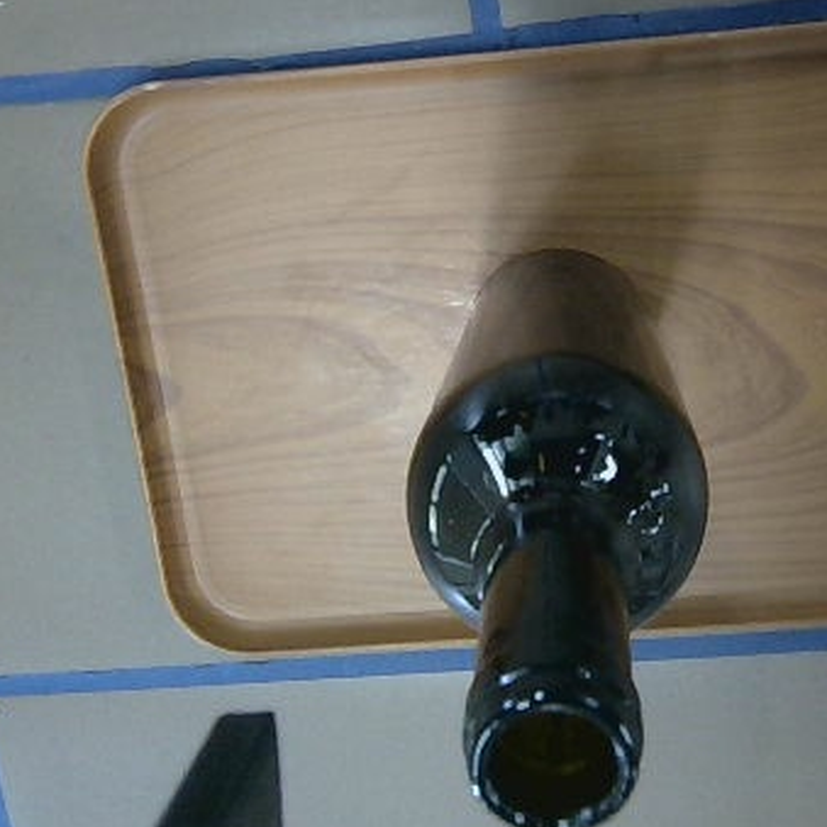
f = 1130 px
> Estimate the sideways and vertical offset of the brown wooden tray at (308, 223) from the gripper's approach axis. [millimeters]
94mm left, 68mm up
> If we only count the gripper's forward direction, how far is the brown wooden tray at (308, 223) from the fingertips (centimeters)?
25.8cm
